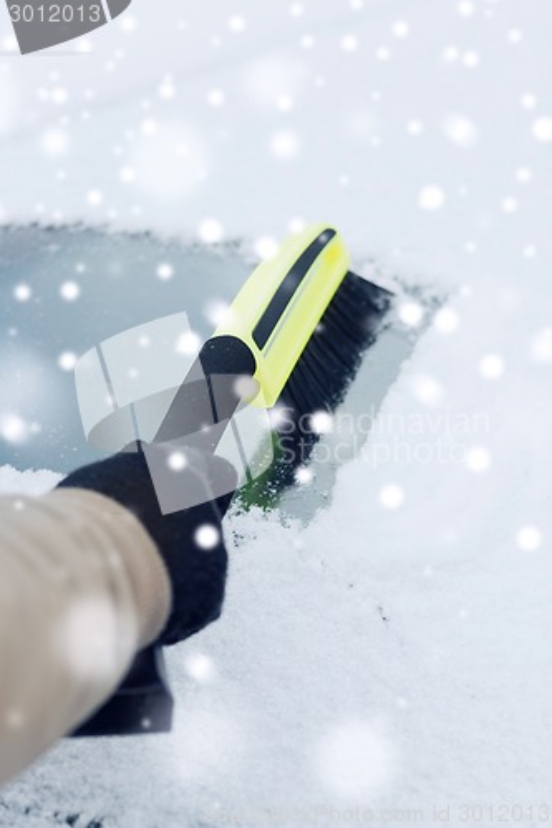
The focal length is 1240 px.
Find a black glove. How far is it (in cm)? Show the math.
Position in the image: (174, 527)
Edges: (135, 444), (217, 616)
Size in pixels = √((217 − 135)² + (616 − 444)²) = 191 px
Physical size ≈ 12.4 cm
Depth = focal length × physical size ÷ size in pixels = 1240 × 12.4 ÷ 191 = 80.5 cm
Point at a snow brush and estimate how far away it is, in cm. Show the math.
Position in the image: (274, 373)
Edges: (110, 731), (338, 234)
Size in pixels = √((338 − 110)² + (731 − 234)²) = 547 px
Physical size ≈ 50.2 cm
Depth = focal length × physical size ÷ size in pixels = 1240 × 50.2 ÷ 547 = 113.8 cm
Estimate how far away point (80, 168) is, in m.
1.459
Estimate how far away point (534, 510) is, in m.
1.081
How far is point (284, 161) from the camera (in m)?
1.431
